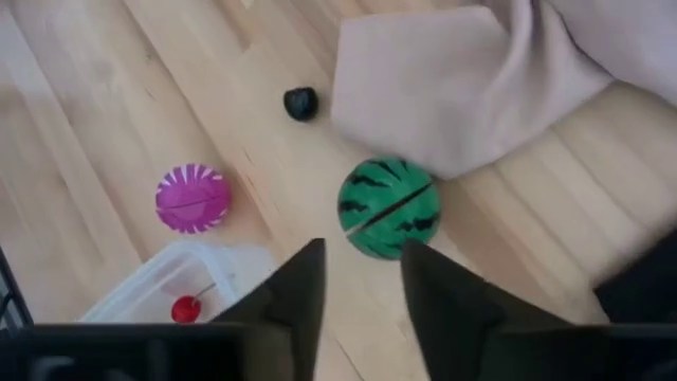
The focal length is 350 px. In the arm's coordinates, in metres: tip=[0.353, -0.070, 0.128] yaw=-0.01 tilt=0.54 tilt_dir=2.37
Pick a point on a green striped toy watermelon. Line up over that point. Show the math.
Green striped toy watermelon: at (388, 199)
Where the gripper would land: (418, 228)
Offset right in the picture: about -0.015 m
Offset up in the picture: about 0.016 m
Picture right, in the arm's axes = (cos(yaw), sin(yaw)) = (cos(-0.01), sin(-0.01)) = (1.000, -0.010)
Picture up, in the arm's axes = (-sin(yaw), cos(yaw)) = (0.010, 1.000)
Move = offset right * picture right + offset up * picture up = -0.015 * (1.000, -0.010) + 0.016 * (0.010, 1.000) = (-0.015, 0.016) m
Target = tip + move = (0.353, -0.070) + (-0.015, 0.016) = (0.338, -0.054) m
Distance to move = sqrt((-0.015)^2 + 0.016^2) = 0.022 m
Lined up before the move (within 0.02 m)? 0.022 >= 0.02, so no
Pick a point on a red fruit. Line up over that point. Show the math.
Red fruit: at (186, 307)
Where the gripper would land: (418, 228)
Offset right in the picture: about -0.198 m
Offset up in the picture: about -0.078 m
Picture right, in the arm's axes = (cos(yaw), sin(yaw)) = (cos(-0.01), sin(-0.01)) = (1.000, -0.010)
Picture up, in the arm's axes = (-sin(yaw), cos(yaw)) = (0.010, 1.000)
Move = offset right * picture right + offset up * picture up = -0.198 * (1.000, -0.010) + (-0.078) * (0.010, 1.000) = (-0.199, -0.076) m
Target = tip + move = (0.353, -0.070) + (-0.199, -0.076) = (0.154, -0.146) m
Distance to move = sqrt((-0.199)^2 + (-0.076)^2) = 0.213 m
Lined up before the move (within 0.02 m)? 0.213 >= 0.02, so no
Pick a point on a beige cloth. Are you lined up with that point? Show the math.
Beige cloth: at (459, 78)
Where the gripper would land: (418, 228)
Offset right in the picture: about 0.020 m
Offset up in the picture: about 0.085 m
Picture right, in the arm's axes = (cos(yaw), sin(yaw)) = (cos(-0.01), sin(-0.01)) = (1.000, -0.010)
Picture up, in the arm's axes = (-sin(yaw), cos(yaw)) = (0.010, 1.000)
Move = offset right * picture right + offset up * picture up = 0.020 * (1.000, -0.010) + 0.085 * (0.010, 1.000) = (0.021, 0.085) m
Target = tip + move = (0.353, -0.070) + (0.021, 0.085) = (0.374, 0.015) m
Distance to move = sqrt(0.021^2 + 0.085^2) = 0.088 m
Lined up (within 0.02 m)? 0.088 >= 0.02, so no
